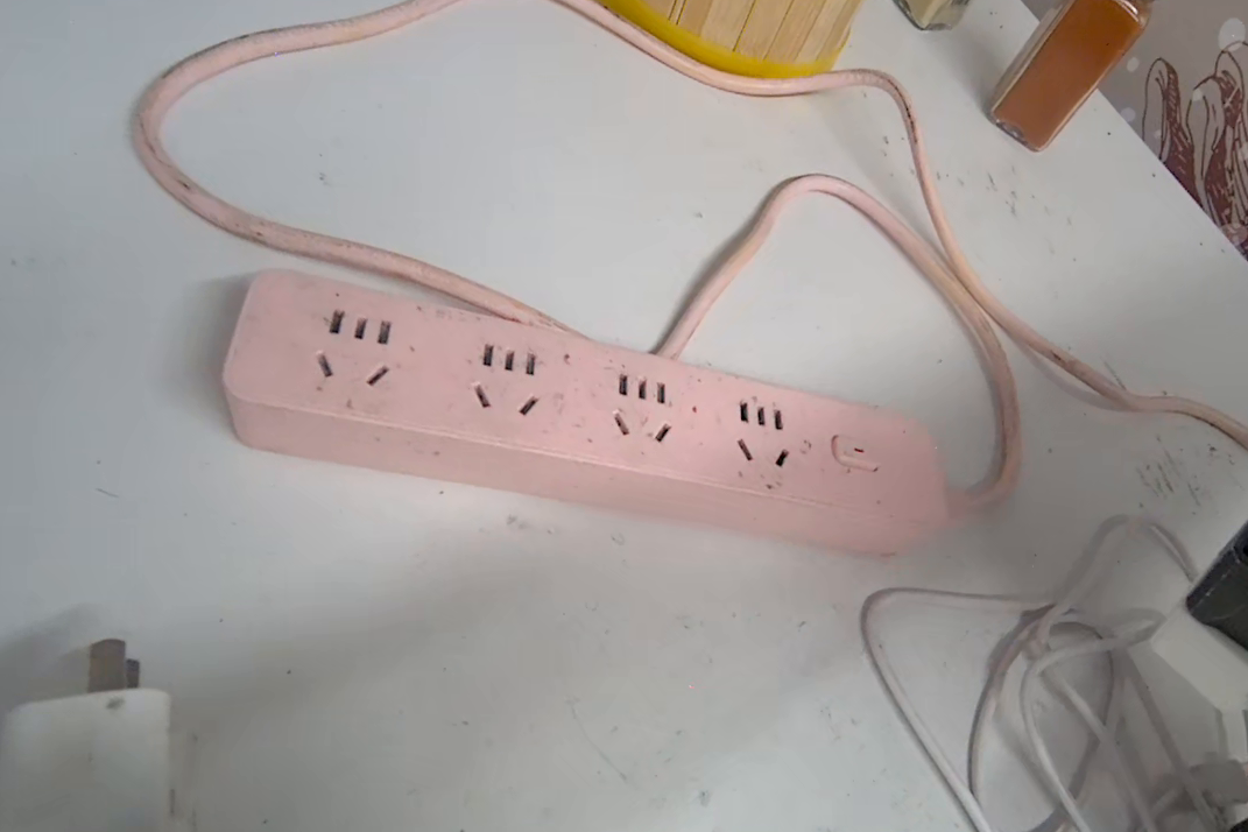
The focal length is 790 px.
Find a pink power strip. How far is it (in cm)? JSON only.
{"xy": [373, 380], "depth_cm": 22.1}
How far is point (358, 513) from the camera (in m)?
0.229
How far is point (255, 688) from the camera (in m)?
0.199
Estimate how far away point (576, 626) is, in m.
0.239
